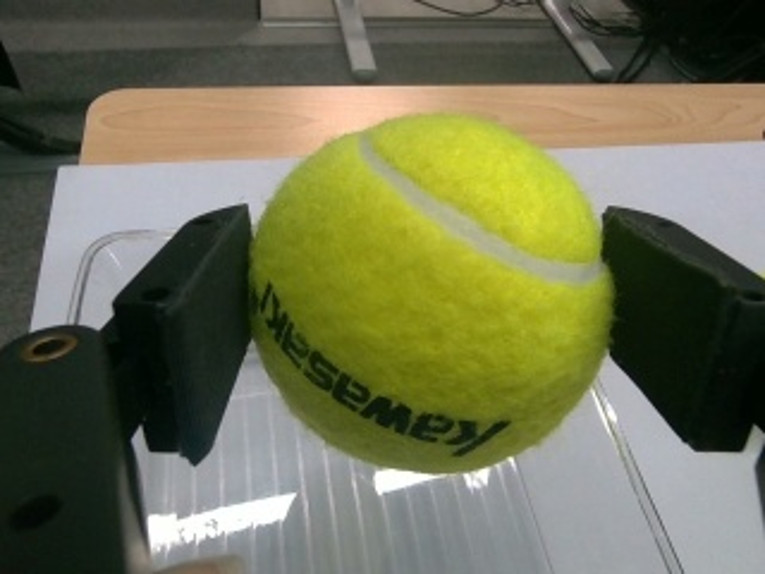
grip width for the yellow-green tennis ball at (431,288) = 2.6 inches
